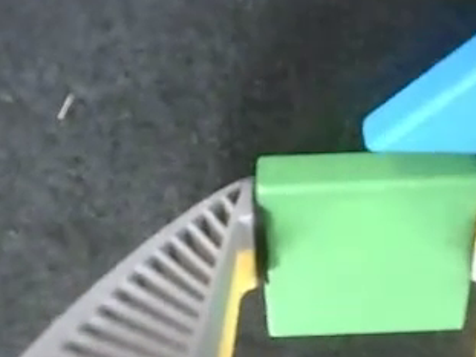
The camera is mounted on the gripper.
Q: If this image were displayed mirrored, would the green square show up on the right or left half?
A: left
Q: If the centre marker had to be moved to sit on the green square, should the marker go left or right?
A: right
